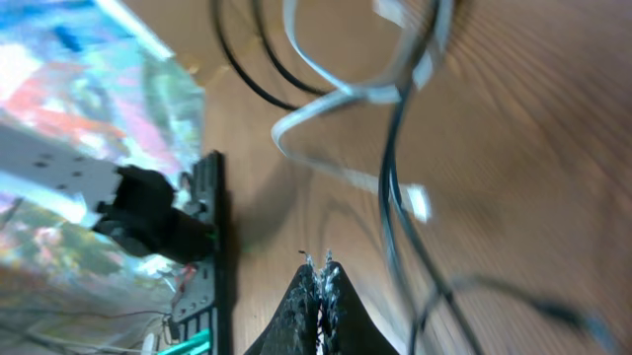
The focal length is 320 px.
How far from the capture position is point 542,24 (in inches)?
14.94

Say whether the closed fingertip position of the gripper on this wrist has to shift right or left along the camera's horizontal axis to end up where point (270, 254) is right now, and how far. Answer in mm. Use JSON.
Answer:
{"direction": "left", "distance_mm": 55}

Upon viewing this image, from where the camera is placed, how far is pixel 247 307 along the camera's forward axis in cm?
38.3

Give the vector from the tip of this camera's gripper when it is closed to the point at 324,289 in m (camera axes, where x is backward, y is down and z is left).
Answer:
(0.014, -0.006, -0.003)

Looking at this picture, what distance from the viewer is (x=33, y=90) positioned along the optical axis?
80.7 cm

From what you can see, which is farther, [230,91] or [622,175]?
[230,91]

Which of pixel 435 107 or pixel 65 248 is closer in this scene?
pixel 435 107

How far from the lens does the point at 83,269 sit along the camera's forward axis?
1288 millimetres

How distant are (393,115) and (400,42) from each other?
0.512 feet

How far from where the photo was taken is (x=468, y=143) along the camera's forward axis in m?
0.345

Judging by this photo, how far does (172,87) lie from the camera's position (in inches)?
34.51

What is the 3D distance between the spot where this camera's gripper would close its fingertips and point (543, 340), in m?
0.227

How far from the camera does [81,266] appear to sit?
127.8 cm

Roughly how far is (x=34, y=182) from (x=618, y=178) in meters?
0.509

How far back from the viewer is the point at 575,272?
0.238 meters

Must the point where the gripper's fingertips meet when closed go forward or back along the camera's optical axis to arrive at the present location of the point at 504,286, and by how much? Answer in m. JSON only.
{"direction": "forward", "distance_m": 0.162}

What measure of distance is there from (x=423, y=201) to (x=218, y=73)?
702 mm

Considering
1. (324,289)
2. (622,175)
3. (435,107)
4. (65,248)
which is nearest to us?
(324,289)

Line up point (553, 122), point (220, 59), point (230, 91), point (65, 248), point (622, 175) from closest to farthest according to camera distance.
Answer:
point (622, 175) < point (553, 122) < point (230, 91) < point (220, 59) < point (65, 248)

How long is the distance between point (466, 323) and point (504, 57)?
309 millimetres

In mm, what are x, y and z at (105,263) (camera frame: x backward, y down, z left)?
(-1302, 361, 853)

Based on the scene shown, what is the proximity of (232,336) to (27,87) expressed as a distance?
2.830 ft

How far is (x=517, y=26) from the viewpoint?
398 mm

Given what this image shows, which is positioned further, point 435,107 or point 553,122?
point 435,107

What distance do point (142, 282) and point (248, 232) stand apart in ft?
4.115

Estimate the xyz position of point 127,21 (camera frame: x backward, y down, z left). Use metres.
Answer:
(-0.744, -0.363, 0.434)

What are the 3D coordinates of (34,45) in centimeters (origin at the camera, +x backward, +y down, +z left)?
(-74.6, -30.6, 65.6)
